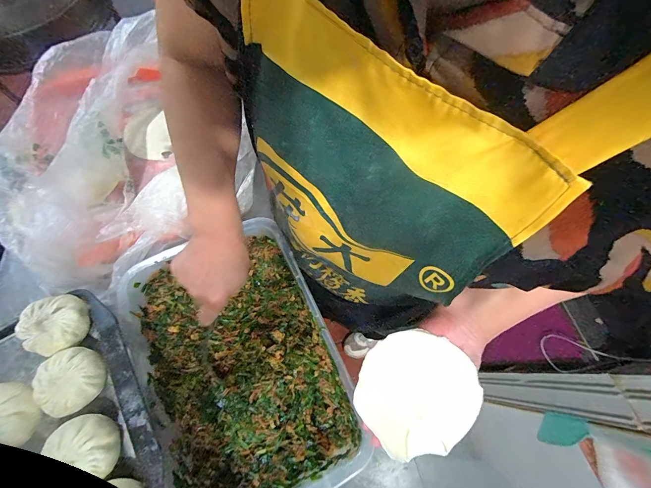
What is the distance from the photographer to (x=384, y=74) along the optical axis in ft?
0.547

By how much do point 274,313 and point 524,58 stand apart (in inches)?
16.48

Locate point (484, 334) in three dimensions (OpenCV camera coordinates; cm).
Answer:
(16.1, 9.2, 30.8)

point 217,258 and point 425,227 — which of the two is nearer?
point 425,227

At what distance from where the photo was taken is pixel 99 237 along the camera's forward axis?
45.5cm

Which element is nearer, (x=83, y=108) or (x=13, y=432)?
(x=13, y=432)

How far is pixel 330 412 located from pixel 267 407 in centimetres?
9.2

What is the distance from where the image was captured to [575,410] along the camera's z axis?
58.0 cm

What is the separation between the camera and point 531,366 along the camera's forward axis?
64.1 centimetres

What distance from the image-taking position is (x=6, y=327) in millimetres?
383

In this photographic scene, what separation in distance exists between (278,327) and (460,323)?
0.824 ft

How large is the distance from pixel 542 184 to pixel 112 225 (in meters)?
0.542

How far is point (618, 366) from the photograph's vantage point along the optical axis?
1.541 feet

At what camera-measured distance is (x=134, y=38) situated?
596 millimetres

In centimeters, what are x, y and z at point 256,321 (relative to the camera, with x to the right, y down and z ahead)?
(-10.6, 11.9, 46.4)

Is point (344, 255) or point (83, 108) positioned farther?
point (83, 108)

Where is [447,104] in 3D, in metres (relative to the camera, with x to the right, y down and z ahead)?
(0.063, -0.073, 0.158)

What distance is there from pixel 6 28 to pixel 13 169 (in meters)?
1.163

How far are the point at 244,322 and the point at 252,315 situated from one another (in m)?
0.015

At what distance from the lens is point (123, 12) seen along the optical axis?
4.637ft

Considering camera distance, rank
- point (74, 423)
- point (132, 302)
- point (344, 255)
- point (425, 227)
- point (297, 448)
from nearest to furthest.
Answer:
point (425, 227) → point (344, 255) → point (74, 423) → point (297, 448) → point (132, 302)

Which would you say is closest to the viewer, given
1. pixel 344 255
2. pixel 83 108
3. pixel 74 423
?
pixel 344 255

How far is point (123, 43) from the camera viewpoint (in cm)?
59.7
